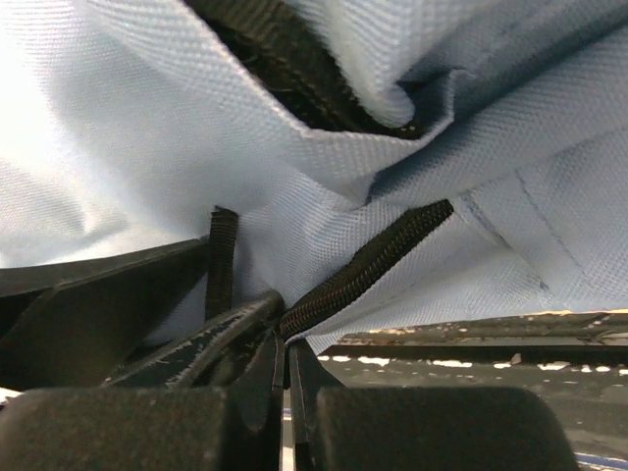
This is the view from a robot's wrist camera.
Input: Tell me the distance from the viewpoint to the zipper track at 366,256. Report lengths in millimetres. It may not be in the frame, in which case answer 'null'.
Output: 119
